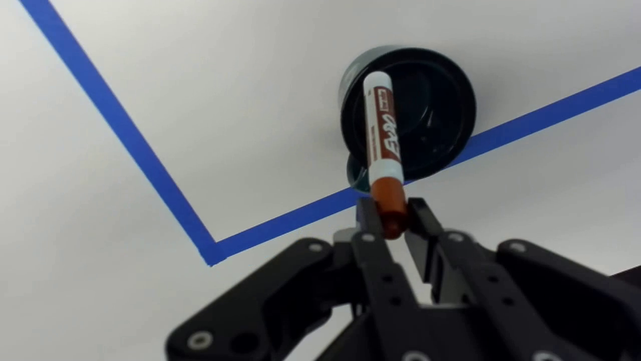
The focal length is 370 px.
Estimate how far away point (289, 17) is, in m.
0.331
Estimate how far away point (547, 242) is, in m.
0.453
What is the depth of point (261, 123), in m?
0.371
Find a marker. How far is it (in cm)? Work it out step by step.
Location: (383, 123)
Edge pixels: (367, 156), (400, 153)
Apparent size = √((400 - 367)² + (156 - 153)²) = 33 px
Actual size ≈ 1.8 cm
Depth = focal length · actual size / apparent size = 370 · 1.8 / 33 = 20.2 cm
